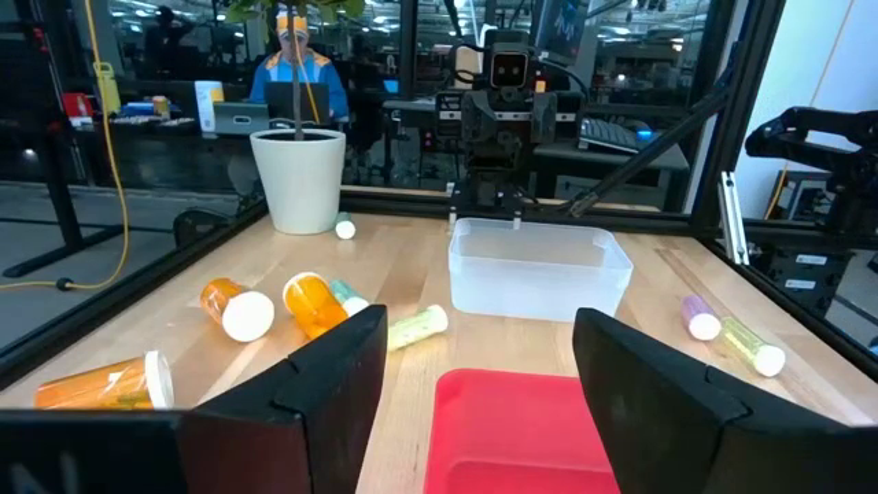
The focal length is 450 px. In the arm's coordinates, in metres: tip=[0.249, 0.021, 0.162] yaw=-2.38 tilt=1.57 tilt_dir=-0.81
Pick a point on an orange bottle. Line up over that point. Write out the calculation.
Orange bottle: at (309, 301)
Spot straight below the gripper: below the image
Offset right in the image ≈ -0.128 m
Offset up in the image ≈ 0.278 m
Image right, in the arm's axes = (cos(yaw), sin(yaw)) = (cos(-2.38), sin(-2.38)) = (-0.724, -0.690)
Image up, in the arm's axes = (-sin(yaw), cos(yaw)) = (0.690, -0.724)
Move = offset right × image right + offset up × image up = -0.128 × (-0.724, -0.690) + 0.278 × (0.690, -0.724) = (0.284, -0.113) m
New position = tip + move = (0.249, 0.021) + (0.284, -0.113) = (0.533, -0.092) m
Length of the move = √(0.284² + (-0.113)²) = 0.306 m
Lined up before the move (within 0.02 m)? 0.306 ≥ 0.02, so no
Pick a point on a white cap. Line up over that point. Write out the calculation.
White cap: at (248, 314)
Spot straight below the gripper: below the image
Offset right in the image ≈ -0.178 m
Offset up in the image ≈ 0.258 m
Image right, in the arm's axes = (cos(yaw), sin(yaw)) = (cos(-2.38), sin(-2.38)) = (-0.724, -0.690)
Image up, in the arm's axes = (-sin(yaw), cos(yaw)) = (0.690, -0.724)
Move = offset right × image right + offset up × image up = -0.178 × (-0.724, -0.690) + 0.258 × (0.690, -0.724) = (0.307, -0.064) m
New position = tip + move = (0.249, 0.021) + (0.307, -0.064) = (0.556, -0.043) m
Length of the move = √(0.307² + (-0.064)²) = 0.314 m
Lined up before the move (within 0.02 m)? 0.314 ≥ 0.02, so no
